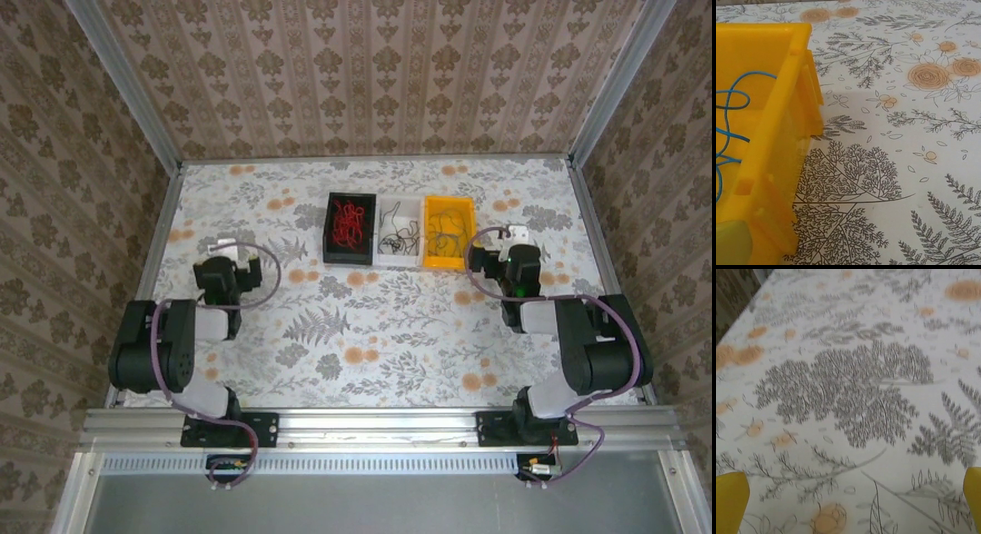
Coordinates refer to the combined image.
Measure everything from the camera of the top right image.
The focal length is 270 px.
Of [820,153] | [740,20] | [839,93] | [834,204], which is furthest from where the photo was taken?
[740,20]

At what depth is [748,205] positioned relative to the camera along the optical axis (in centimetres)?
10.6

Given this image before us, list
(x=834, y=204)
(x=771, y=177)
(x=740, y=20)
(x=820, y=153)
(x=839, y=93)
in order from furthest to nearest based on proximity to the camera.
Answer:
(x=740, y=20) → (x=839, y=93) → (x=820, y=153) → (x=834, y=204) → (x=771, y=177)

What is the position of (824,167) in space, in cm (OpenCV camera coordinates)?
(-1.7, 2.6, 20.2)

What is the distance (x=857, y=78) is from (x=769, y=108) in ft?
0.465

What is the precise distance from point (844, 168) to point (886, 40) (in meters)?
0.169

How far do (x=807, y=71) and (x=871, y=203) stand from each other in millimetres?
94

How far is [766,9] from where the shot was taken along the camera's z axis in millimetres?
372

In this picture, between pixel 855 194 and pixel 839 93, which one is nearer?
pixel 855 194

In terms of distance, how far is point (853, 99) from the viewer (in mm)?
244

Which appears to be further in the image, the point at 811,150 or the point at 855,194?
the point at 811,150

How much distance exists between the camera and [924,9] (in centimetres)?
33.6

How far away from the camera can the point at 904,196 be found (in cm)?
17.9

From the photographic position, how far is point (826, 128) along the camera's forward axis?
0.226 metres

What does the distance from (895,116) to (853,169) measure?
0.197 feet

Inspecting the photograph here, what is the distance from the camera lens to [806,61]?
17.0 cm

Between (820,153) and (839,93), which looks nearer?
(820,153)

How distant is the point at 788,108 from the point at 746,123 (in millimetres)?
96

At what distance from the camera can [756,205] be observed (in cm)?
11.3

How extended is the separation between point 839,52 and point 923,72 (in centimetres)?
9.3

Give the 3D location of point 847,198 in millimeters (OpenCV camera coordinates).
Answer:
(0, 44, 183)

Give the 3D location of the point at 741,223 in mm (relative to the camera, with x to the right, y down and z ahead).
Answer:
(-35, 30, 94)

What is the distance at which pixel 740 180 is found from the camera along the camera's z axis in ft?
0.365
